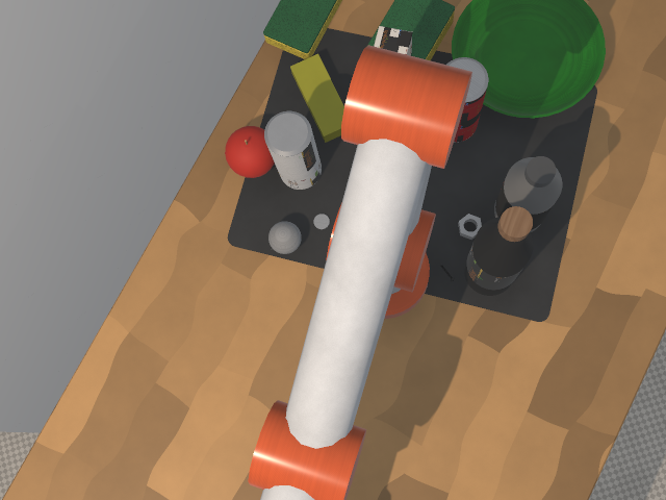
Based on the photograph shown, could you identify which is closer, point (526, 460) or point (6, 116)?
point (526, 460)

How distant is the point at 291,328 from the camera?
1010 millimetres

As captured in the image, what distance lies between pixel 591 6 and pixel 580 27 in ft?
0.15

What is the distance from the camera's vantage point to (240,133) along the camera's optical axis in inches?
39.76

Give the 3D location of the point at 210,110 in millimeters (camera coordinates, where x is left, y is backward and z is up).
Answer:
(262, -1790, 297)

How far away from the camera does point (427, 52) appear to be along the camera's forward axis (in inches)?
40.71

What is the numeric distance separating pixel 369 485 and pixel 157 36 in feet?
2.80

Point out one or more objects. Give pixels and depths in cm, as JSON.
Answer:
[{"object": "bottle", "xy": [531, 189], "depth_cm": 88.8}, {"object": "block", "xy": [319, 96], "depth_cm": 104.9}, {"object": "can", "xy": [293, 149], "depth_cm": 91.7}, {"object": "bowl", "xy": [532, 52], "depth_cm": 106.1}]

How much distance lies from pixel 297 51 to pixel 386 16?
12.1cm

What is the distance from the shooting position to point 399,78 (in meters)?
0.67

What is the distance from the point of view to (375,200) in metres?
0.69

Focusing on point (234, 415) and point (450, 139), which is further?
point (234, 415)

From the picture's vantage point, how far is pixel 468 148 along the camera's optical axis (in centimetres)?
104.3

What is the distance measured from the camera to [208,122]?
5.935ft

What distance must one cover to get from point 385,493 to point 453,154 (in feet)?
1.36

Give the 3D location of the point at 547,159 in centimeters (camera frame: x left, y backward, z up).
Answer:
(-22.2, -87.2, 9.3)

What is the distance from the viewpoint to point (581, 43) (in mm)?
1048

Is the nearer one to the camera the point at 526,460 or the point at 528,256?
the point at 528,256
